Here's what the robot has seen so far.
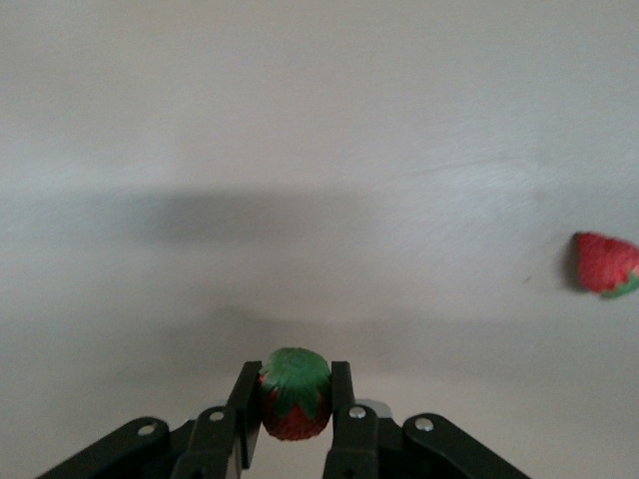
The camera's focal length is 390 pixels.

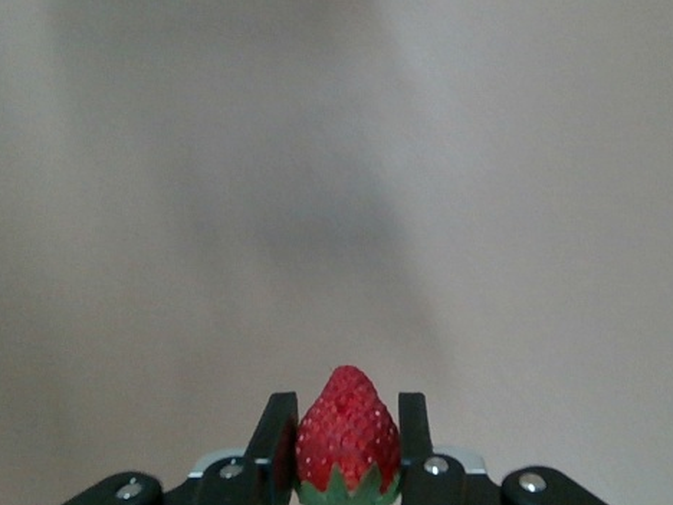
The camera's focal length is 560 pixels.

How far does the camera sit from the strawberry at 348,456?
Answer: 13.5 cm
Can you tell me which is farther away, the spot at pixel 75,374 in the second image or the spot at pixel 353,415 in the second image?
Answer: The spot at pixel 75,374 in the second image
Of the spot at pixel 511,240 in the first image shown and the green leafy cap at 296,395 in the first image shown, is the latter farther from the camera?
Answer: No
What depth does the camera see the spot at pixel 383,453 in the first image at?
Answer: 10.5 cm
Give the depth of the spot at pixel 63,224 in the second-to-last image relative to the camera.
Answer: 22.4 cm
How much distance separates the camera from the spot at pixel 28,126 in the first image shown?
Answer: 21.8 cm
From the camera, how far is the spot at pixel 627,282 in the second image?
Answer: 28.3 cm
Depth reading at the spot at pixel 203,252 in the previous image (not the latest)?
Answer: 22.3 cm
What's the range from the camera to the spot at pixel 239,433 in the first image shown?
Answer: 12.1 cm
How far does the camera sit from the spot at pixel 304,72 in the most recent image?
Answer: 34.1 cm
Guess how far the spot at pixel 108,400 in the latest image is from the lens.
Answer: 31.6 cm
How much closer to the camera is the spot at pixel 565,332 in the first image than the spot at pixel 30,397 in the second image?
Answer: 10.3 cm
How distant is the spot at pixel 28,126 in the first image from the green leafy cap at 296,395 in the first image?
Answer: 21.5 cm
